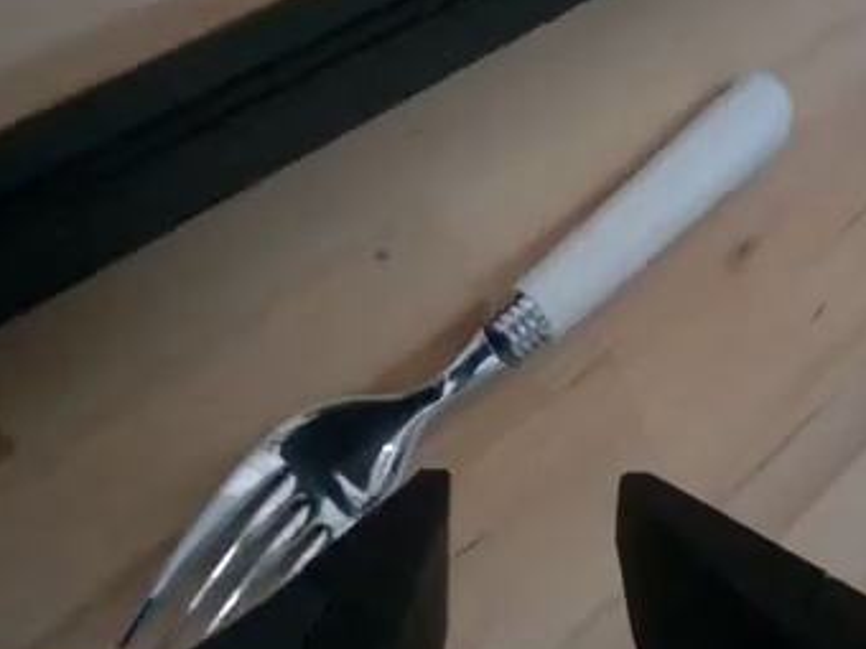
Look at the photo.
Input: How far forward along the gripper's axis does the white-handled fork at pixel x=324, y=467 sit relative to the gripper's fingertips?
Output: 1.1in.
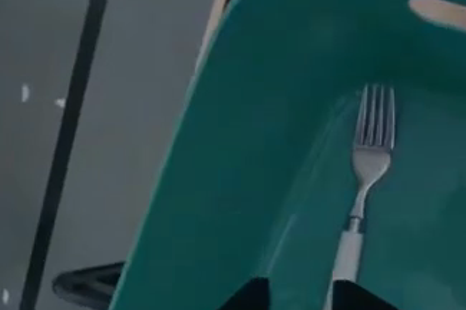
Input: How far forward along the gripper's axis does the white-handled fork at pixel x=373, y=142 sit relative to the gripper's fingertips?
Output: 7.1in.
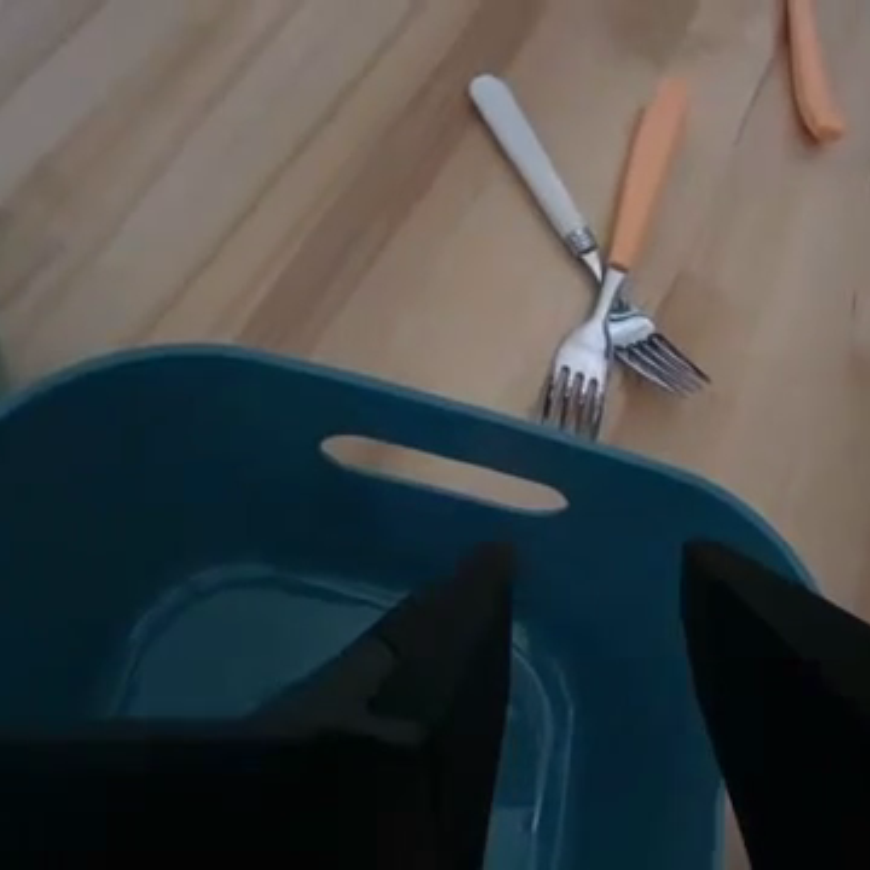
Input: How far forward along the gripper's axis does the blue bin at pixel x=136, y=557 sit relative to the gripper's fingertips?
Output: 3.7in.
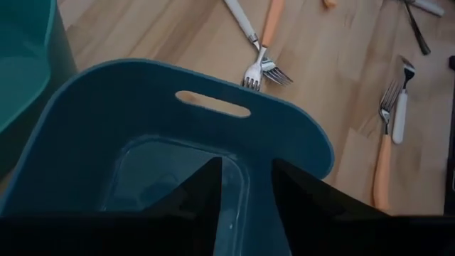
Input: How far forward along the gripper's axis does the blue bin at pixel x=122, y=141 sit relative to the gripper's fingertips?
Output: 4.4in.
